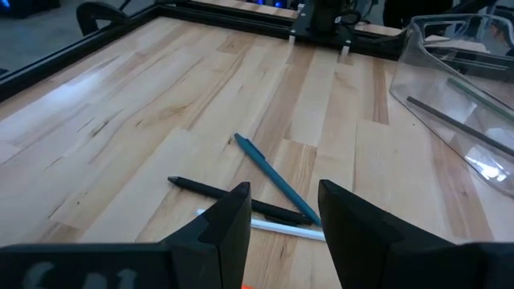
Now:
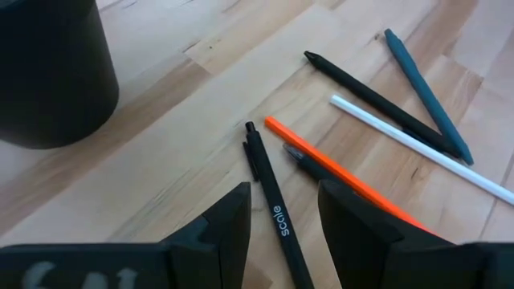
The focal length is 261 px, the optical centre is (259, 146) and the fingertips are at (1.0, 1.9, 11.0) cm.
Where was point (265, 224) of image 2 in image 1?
out of view
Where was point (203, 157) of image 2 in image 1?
out of view
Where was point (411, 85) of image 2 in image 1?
[264, 173]
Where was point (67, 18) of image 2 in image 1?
out of view
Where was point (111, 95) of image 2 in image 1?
out of view
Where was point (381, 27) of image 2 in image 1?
[232, 132]
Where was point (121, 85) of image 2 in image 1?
out of view
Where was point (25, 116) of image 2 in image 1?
out of view
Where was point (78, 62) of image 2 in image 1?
out of view
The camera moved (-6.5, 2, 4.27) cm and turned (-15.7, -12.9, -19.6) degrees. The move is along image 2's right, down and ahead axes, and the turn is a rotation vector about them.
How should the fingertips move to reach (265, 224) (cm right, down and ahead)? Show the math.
In image 1: out of view, so can't triangulate
Estimated depth ≈ 16.2 cm
Right of the camera = (x - centre x) × depth / focal length = (265 - 259) × 16.2 / 261 = 0.4 cm
Down from the camera = (y - centre y) × depth / focal length = (224 - 146) × 16.2 / 261 = 4.8 cm
From the fingertips = (right, down, depth) - fingertips = (0.4, 4.8, 16.2) - (1.0, 1.9, 11.0) = (-0.6, 2.9, 5.2) cm
Is that point where the fingertips would close? no
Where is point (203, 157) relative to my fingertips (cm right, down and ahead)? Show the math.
In image 1: out of view, so can't triangulate
Estimated depth ≈ 18.0 cm
Right of the camera = (x - centre x) × depth / focal length = (203 - 259) × 18.0 / 261 = -3.9 cm
Down from the camera = (y - centre y) × depth / focal length = (157 - 146) × 18.0 / 261 = 0.8 cm
From the fingertips = (right, down, depth) - fingertips = (-3.9, 0.8, 18.0) - (1.0, 1.9, 11.0) = (-4.9, -1.1, 7.0) cm
Is that point where the fingertips would close? no
